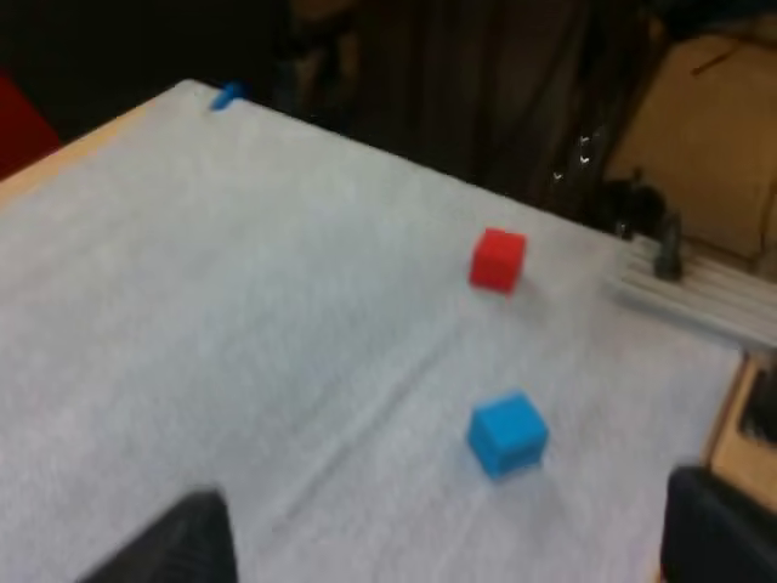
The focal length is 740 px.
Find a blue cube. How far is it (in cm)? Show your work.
Pixel: (509, 432)
Endpoints: (471, 447), (542, 421)
Size in pixels = sqrt((542 - 471)^2 + (447 - 421)^2) = 76 px
Actual size ≈ 5.6 cm
Depth = focal length * actual size / size in pixels = 740 * 5.6 / 76 = 54.5 cm
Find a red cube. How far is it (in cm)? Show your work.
Pixel: (498, 260)
Endpoints: (491, 290), (503, 230)
Size in pixels = sqrt((503 - 491)^2 + (290 - 230)^2) = 61 px
Actual size ≈ 5.5 cm
Depth = focal length * actual size / size in pixels = 740 * 5.5 / 61 = 66.7 cm
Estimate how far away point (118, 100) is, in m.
1.066
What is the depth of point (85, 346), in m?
0.600
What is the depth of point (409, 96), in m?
1.580
